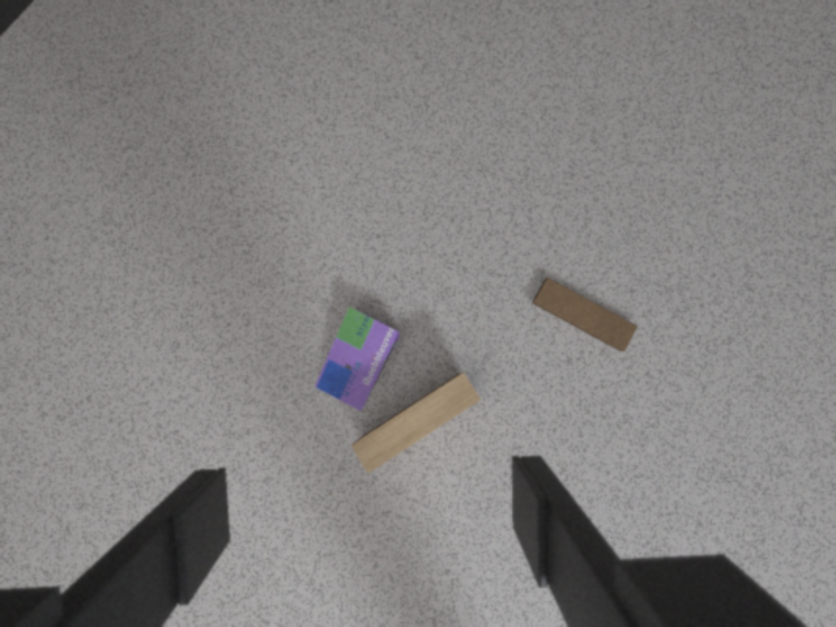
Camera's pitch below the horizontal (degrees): 82
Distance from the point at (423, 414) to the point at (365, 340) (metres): 0.09
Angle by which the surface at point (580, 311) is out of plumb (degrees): 90
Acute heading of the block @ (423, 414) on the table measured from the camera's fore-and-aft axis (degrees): 62
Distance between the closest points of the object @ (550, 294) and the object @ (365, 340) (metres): 0.13
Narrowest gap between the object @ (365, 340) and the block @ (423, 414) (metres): 0.02
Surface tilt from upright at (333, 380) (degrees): 69
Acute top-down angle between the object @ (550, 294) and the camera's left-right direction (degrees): 30
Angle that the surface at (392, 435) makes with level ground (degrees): 0
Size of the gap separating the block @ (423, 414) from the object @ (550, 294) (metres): 0.10
